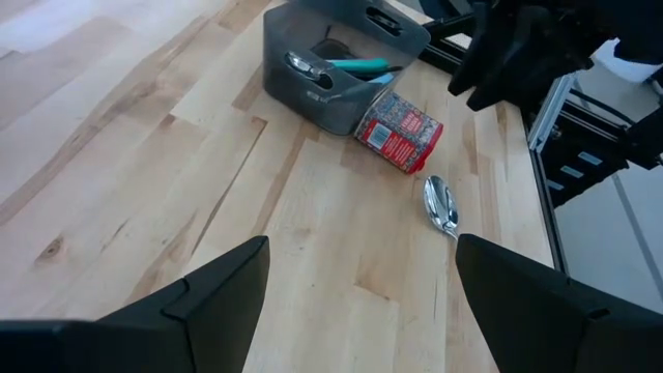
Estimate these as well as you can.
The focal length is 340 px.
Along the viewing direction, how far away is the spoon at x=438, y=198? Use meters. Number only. 0.363
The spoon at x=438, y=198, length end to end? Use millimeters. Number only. 67
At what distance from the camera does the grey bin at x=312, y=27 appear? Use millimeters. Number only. 459
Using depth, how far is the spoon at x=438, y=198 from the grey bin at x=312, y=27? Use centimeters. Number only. 28.9
